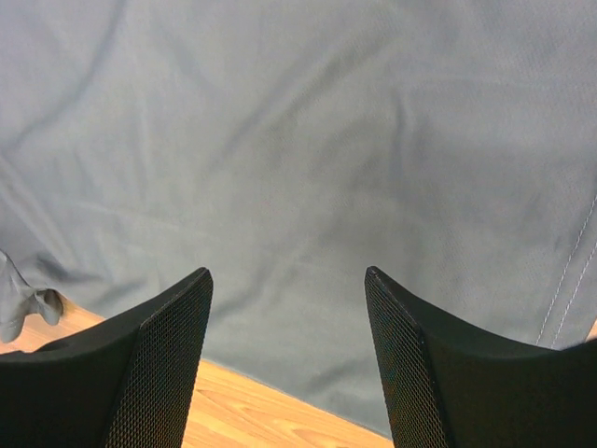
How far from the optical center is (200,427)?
1.091ft

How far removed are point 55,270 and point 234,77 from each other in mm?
263

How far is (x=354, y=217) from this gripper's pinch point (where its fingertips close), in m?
0.063

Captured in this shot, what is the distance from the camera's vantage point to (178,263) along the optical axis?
0.263m

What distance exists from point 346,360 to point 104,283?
0.696 ft

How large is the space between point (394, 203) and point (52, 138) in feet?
0.820

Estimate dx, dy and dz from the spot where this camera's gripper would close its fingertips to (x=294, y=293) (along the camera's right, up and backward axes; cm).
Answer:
(0.2, -2.3, -8.2)

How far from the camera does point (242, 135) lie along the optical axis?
20.4 centimetres

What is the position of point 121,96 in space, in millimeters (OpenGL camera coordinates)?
(-112, 81, -227)

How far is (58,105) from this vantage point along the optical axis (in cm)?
25.2

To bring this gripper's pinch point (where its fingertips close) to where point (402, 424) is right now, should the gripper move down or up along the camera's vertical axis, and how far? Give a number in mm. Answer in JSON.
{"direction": "down", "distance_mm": 32}

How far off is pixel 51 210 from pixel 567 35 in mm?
352

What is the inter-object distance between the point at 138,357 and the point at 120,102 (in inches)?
7.77

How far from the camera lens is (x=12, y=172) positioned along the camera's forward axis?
30.1cm

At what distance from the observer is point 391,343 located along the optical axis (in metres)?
0.105

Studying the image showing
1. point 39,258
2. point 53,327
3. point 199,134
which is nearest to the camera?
point 199,134

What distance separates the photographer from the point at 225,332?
270 mm

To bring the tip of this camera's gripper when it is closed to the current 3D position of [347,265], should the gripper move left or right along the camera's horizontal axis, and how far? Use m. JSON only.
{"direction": "right", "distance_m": 0.032}

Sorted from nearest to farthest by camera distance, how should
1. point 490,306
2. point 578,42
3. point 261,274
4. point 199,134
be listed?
point 578,42
point 490,306
point 199,134
point 261,274

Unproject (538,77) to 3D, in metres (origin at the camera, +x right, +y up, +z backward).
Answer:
(0.093, 0.058, -0.142)

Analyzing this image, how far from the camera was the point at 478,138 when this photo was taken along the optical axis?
0.520ft

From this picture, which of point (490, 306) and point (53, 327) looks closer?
point (490, 306)

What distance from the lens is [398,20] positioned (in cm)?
15.3

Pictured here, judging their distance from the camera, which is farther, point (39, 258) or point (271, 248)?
point (39, 258)

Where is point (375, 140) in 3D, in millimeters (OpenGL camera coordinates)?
(36, 41, -176)

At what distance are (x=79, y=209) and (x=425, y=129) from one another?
0.261m

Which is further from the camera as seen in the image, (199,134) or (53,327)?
(53,327)
